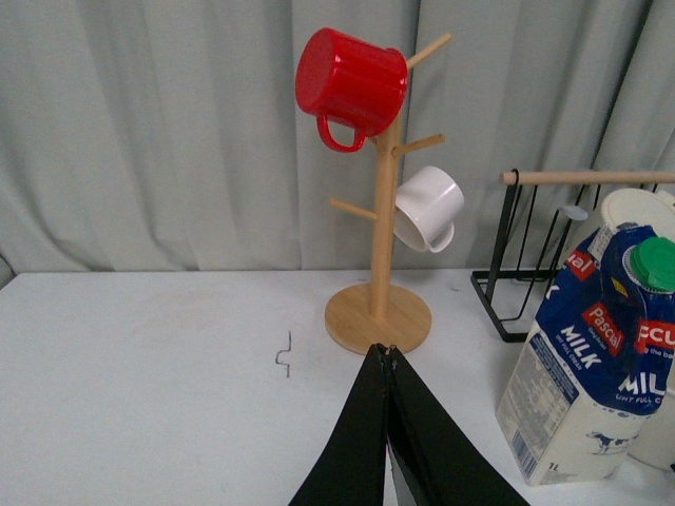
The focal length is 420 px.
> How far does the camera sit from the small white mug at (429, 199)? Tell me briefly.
423 millimetres from the camera.
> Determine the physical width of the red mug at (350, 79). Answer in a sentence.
My estimate is 88 millimetres.
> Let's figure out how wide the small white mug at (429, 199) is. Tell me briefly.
67 millimetres wide.
